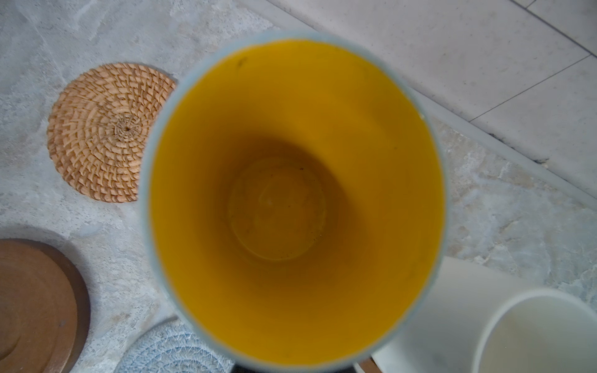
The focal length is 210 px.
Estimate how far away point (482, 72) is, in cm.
19.4
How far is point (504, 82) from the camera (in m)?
0.19
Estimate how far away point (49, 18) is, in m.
0.17
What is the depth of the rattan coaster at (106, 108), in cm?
15.8
